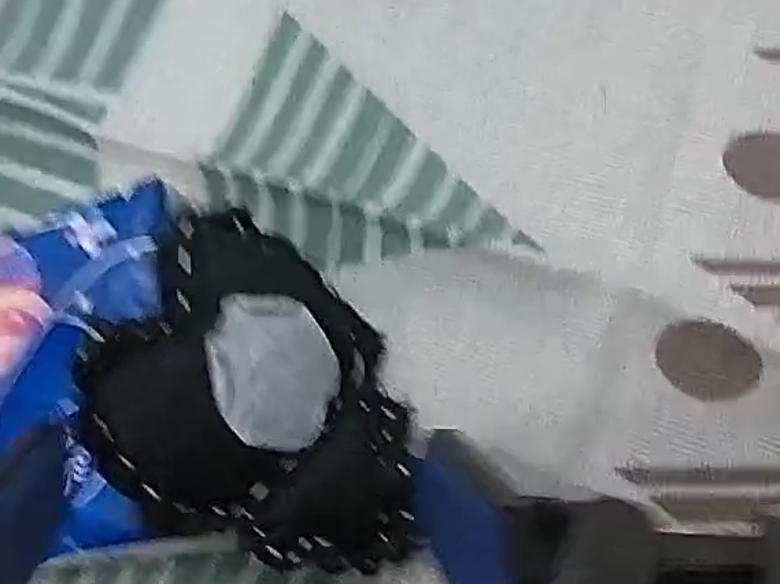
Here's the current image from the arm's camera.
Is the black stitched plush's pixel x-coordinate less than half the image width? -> Yes.
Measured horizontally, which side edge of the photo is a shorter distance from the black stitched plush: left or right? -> Left.
